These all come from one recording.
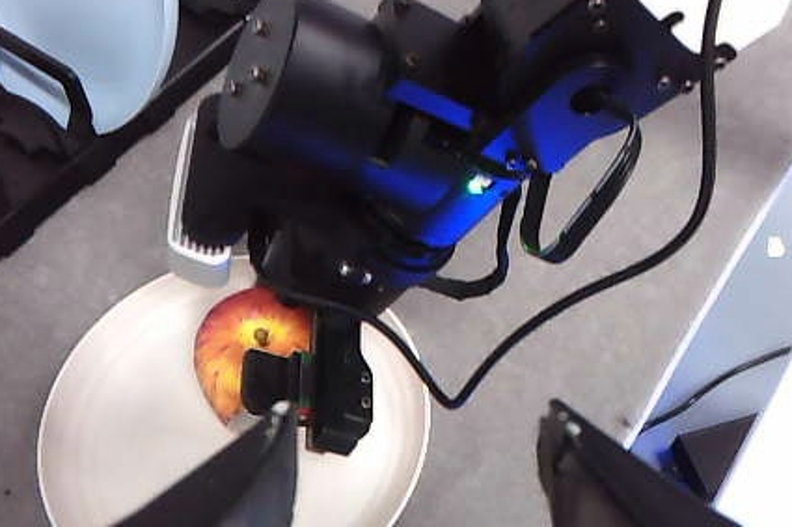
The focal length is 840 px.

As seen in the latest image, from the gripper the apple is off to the left.
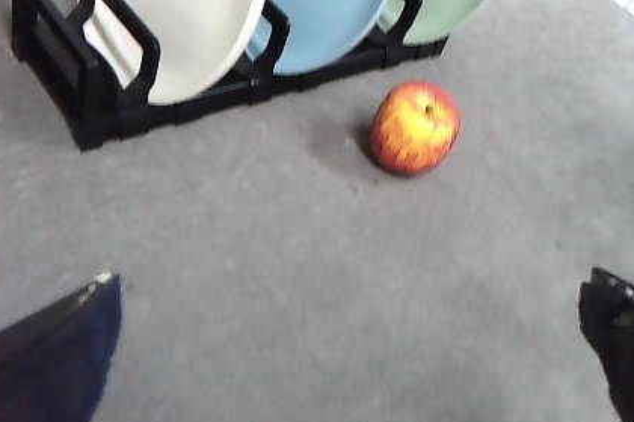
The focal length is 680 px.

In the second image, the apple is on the right.
